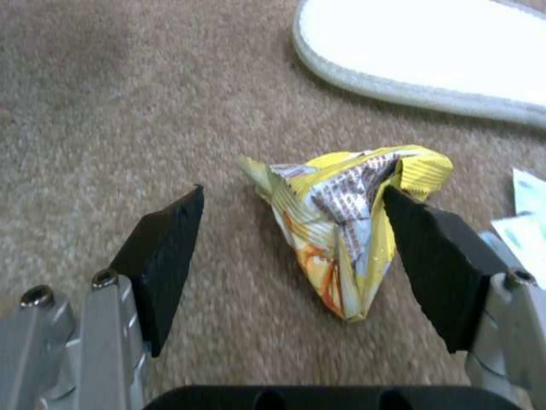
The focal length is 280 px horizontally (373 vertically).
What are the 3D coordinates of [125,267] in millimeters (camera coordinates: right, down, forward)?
(-43, 14, 81)

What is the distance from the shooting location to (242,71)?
21.4cm

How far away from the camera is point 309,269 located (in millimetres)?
124

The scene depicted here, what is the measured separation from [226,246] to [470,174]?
0.157 m

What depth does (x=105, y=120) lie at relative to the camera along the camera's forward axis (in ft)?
0.562

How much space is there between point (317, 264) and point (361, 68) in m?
0.120

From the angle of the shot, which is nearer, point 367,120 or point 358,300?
point 358,300

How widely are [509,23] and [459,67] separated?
0.067 metres

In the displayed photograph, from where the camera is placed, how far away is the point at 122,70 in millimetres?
201

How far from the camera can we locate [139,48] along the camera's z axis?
0.718ft

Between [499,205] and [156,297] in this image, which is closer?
[156,297]

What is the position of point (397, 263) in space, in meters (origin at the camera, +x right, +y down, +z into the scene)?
(0.061, 0.021, 0.136)

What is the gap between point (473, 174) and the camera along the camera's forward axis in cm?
17.5

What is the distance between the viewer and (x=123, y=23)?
23.8 centimetres

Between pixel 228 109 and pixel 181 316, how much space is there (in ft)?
0.366

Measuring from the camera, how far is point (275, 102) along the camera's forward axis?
0.643 ft

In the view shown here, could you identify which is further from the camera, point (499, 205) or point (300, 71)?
point (300, 71)

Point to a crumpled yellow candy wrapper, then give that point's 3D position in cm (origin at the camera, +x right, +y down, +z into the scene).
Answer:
[347, 218], at (3.5, 0.5, 13.1)
